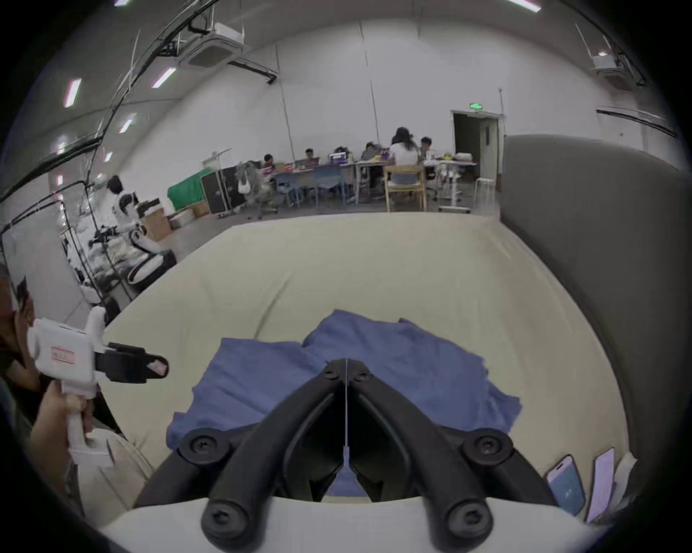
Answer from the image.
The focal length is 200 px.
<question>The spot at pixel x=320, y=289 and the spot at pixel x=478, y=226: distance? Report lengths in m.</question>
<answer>Close to 0.861 meters.</answer>
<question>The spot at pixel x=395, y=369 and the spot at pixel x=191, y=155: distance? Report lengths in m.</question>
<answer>Close to 9.803 meters.</answer>
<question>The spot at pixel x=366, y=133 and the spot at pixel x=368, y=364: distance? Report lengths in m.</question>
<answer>Close to 5.889 meters.</answer>
